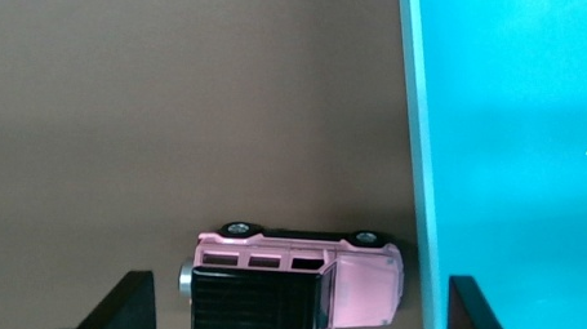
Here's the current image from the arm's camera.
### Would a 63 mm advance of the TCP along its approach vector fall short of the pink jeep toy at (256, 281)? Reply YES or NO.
YES.

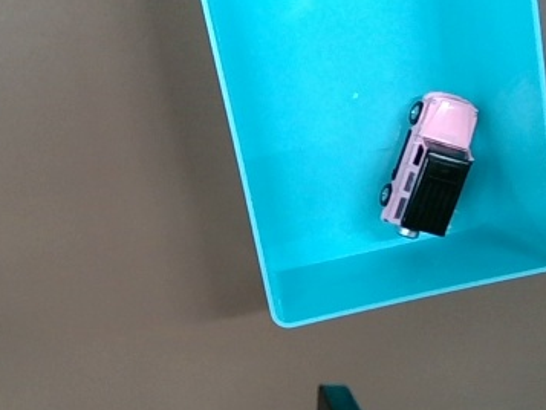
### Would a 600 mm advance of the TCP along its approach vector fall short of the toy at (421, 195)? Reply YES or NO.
NO.

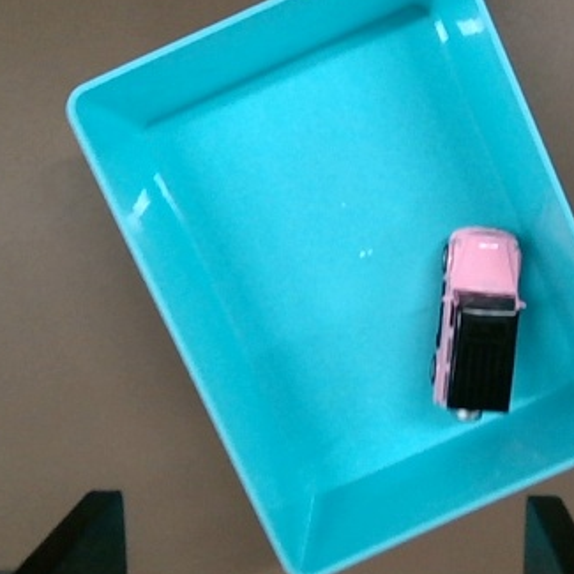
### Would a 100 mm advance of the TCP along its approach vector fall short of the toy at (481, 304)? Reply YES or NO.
YES.

